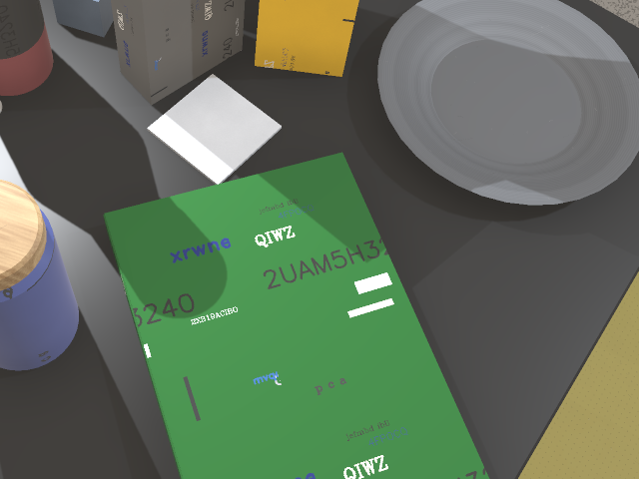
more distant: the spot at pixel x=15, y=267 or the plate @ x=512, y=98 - the plate @ x=512, y=98
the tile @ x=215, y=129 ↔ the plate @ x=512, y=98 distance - 0.23 meters
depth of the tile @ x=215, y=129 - 0.61 meters
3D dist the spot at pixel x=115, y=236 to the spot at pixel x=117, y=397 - 0.10 meters
